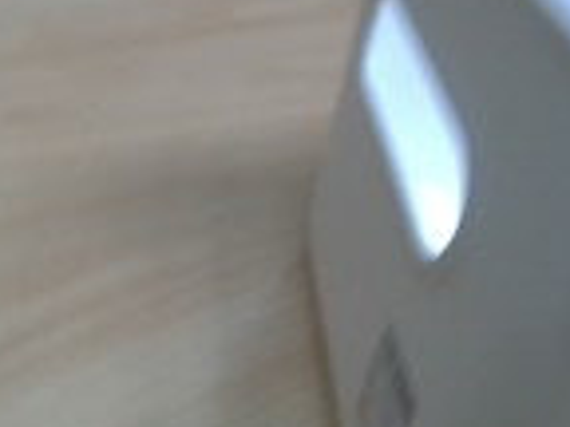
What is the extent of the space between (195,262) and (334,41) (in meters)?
0.188

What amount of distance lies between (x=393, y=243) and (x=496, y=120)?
60 mm

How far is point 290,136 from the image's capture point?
1.184 feet

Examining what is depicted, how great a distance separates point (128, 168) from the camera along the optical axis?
320 mm

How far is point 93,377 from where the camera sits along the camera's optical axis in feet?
0.802

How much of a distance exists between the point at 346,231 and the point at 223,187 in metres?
0.084

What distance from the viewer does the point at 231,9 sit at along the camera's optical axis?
44.3 centimetres

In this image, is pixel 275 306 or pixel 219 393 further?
pixel 275 306

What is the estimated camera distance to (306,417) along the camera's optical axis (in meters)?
0.251

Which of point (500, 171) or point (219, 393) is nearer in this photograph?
point (500, 171)

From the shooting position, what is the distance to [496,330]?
158 mm

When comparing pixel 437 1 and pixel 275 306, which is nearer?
pixel 437 1

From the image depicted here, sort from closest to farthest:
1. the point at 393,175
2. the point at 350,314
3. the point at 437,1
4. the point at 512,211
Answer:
the point at 512,211
the point at 437,1
the point at 393,175
the point at 350,314

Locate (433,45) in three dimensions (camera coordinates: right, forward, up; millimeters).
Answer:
(32, 193, 37)

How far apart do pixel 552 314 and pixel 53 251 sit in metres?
0.183

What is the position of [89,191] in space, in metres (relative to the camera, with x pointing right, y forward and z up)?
(-0.071, 0.304, 0.008)

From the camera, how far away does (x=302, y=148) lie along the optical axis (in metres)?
0.356

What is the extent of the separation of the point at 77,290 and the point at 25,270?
1.8 centimetres

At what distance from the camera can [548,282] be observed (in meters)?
0.138

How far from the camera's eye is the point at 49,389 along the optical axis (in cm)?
23.8

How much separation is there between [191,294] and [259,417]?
0.049 m

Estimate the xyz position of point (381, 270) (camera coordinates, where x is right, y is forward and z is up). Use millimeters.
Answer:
(23, 221, -14)

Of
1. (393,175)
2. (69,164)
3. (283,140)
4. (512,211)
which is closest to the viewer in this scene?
(512,211)
